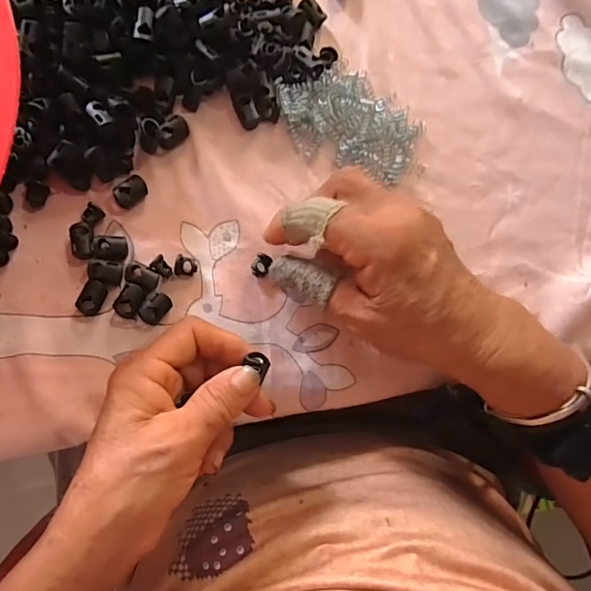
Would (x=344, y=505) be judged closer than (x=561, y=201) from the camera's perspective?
Yes

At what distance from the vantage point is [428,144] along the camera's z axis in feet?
1.139

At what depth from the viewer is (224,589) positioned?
21.8 cm

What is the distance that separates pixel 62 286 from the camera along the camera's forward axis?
0.837ft

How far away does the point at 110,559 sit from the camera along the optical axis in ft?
0.569

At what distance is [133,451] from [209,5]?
26.7cm

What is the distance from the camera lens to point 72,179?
0.877 ft

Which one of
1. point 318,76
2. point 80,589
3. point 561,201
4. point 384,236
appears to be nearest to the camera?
point 80,589

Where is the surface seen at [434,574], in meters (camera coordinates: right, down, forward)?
(0.072, 0.146, 0.224)

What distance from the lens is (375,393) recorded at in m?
0.304

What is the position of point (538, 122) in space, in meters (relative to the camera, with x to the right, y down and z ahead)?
(0.171, -0.120, 0.377)

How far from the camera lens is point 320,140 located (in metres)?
0.320

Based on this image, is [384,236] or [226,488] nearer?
[384,236]

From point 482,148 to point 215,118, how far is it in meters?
0.191

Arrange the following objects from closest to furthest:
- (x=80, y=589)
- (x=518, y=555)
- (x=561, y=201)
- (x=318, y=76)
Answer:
(x=80, y=589) → (x=518, y=555) → (x=318, y=76) → (x=561, y=201)

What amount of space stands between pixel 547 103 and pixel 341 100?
164 millimetres

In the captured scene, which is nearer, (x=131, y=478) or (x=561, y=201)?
(x=131, y=478)

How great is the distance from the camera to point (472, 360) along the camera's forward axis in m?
0.242

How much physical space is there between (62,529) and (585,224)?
1.294 feet

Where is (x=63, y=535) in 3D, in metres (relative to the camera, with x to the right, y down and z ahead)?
(-0.098, 0.101, 0.163)

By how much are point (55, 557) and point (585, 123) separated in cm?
44.9

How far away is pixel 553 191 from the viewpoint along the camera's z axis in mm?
369

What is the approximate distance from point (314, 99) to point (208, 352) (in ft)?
0.619
